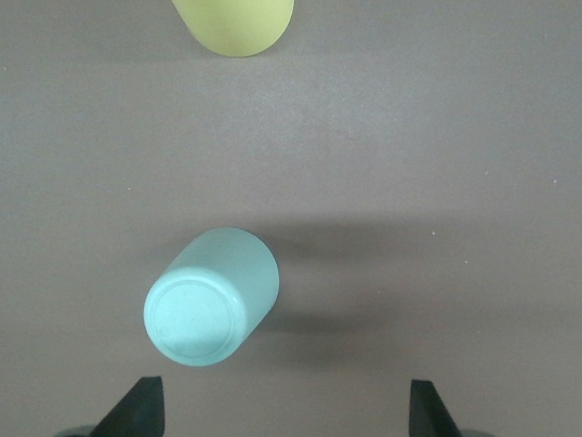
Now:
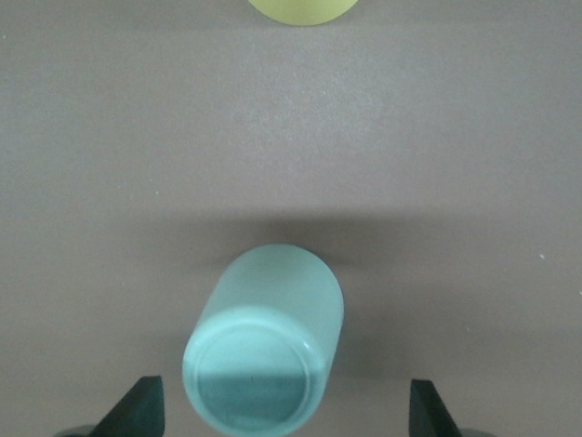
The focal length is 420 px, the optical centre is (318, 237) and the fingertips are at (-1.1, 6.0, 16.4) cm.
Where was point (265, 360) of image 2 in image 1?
[203, 306]
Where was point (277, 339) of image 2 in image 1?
[210, 290]
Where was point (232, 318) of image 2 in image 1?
[176, 276]
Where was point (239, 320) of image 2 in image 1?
[182, 277]
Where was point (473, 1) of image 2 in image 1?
[369, 36]
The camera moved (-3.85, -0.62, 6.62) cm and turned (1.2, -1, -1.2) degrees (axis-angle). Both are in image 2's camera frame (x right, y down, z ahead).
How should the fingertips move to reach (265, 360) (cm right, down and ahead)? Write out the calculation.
Match in image 1: (203, 306)
Lens distortion: small
Corrected for the turn = (203, 306) rotated by (-1.2, 1, 1.2) degrees = (209, 312)
Disparity in x = 209 - 265 = -56 px
Pixels from centre = 209 - 318 = -109 px
Depth = (focal length * move right - pixels from centre * move ahead) / disparity = (420 * (-3.85) - (-109) * 6.62) / (-56) = (-1617 - (-721.58)) / (-56) = -895.42 / (-56) = 16.0 cm
Right of the camera = (x - centre x) * depth / focal length = (265 - 318) * 16.0 / 420 = -2.0 cm
Down from the camera = (y - centre y) * depth / focal length = (360 - 237) * 16.0 / 420 = 4.7 cm
From the fingertips = (right, down, depth) - fingertips = (-2.0, 4.7, 16.0) - (-1.1, 6.0, 16.4) = (-0.9, -1.3, -0.4) cm
Between the fingers? maybe
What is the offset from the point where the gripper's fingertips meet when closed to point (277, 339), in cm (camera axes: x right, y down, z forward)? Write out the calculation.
Match in image 1: (210, 290)
Lens distortion: small
Corrected for the turn = (210, 290) rotated by (-1.2, 1, 1.2) degrees = (216, 297)
Disparity in x = 216 - 277 = -61 px
Pixels from centre = 216 - 318 = -102 px
Depth = (focal length * move right - pixels from centre * move ahead) / disparity = (420 * (-3.85) - (-102) * 6.62) / (-61) = (-1617 - (-675.24)) / (-61) = -941.76 / (-61) = 15.4 cm
Right of the camera = (x - centre x) * depth / focal length = (277 - 318) * 15.4 / 420 = -1.5 cm
Down from the camera = (y - centre y) * depth / focal length = (339 - 237) * 15.4 / 420 = 3.7 cm
From the fingertips = (right, down, depth) - fingertips = (-1.5, 3.7, 15.4) - (-1.1, 6.0, 16.4) = (-0.4, -2.3, -1.0) cm
Between the fingers? no
